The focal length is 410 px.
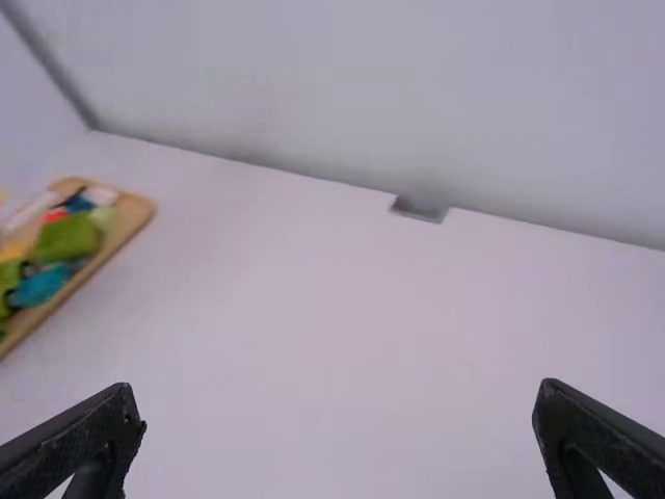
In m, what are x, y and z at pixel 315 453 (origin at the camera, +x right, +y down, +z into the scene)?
(-0.015, 0.158, 0.321)

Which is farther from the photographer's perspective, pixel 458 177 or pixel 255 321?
pixel 458 177

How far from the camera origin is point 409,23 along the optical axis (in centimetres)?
37.2

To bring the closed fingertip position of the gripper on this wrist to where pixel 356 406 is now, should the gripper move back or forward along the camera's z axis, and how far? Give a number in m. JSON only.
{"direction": "forward", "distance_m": 0.245}

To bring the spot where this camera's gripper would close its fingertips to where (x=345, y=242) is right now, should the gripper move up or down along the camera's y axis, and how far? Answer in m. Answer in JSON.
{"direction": "up", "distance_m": 0.048}

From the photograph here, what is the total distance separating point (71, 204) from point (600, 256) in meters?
0.700

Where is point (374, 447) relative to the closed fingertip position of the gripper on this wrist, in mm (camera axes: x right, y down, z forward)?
(31, 115, 220)

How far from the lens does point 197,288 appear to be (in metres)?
0.471

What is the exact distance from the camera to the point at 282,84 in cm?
50.9

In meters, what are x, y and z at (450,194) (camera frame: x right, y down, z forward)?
(0.140, -0.072, 0.491)

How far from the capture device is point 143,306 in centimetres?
47.0

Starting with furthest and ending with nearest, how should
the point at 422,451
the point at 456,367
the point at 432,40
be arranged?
the point at 432,40, the point at 456,367, the point at 422,451

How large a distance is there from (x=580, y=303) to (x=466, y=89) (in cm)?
22.3

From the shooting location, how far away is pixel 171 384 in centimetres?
39.2

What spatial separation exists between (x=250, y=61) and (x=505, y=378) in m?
0.458

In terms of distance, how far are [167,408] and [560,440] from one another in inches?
14.57

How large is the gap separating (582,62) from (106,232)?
1.933 feet

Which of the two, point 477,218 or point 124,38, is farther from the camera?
point 124,38

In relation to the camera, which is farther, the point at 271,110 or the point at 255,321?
the point at 271,110

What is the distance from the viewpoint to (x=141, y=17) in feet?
1.825

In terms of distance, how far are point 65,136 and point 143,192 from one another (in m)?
0.318

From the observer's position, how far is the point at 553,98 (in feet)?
1.156

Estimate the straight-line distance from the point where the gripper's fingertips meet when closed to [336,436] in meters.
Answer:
0.258

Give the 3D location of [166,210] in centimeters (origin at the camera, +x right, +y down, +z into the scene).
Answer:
(-24.2, -6.4, 58.9)

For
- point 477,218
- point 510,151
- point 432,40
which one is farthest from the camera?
point 477,218

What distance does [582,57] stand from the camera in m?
0.320

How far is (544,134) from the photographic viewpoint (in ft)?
1.243
